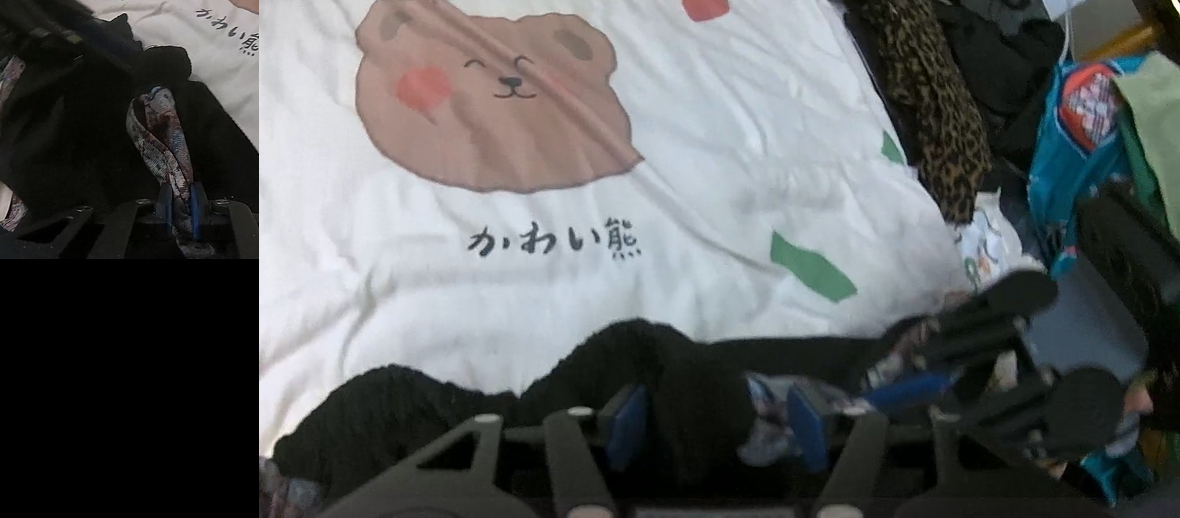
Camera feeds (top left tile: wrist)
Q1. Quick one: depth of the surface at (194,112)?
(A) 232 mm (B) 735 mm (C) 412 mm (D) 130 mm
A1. (A) 232 mm

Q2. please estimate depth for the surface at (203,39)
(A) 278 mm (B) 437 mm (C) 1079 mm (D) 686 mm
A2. (A) 278 mm

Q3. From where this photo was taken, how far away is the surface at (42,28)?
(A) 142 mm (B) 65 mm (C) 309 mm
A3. (A) 142 mm

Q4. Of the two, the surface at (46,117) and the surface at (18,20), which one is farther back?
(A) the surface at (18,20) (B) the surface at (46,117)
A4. (B) the surface at (46,117)

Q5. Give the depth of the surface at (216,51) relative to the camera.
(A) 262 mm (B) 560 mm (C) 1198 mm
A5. (A) 262 mm

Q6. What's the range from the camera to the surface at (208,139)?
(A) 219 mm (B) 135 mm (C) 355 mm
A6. (A) 219 mm

